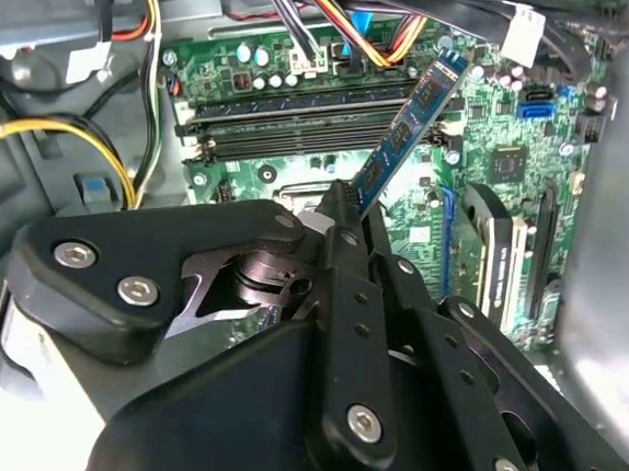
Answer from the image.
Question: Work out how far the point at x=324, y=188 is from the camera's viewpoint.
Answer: ~10.8 inches.

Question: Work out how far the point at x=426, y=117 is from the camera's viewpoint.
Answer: ~5.8 inches.

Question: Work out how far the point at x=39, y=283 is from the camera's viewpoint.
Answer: ~2.7 inches.

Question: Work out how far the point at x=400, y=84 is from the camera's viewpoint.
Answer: ~9.4 inches.

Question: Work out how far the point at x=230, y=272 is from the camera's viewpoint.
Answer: ~4.5 inches.

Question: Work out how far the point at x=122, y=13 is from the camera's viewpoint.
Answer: ~7.9 inches.

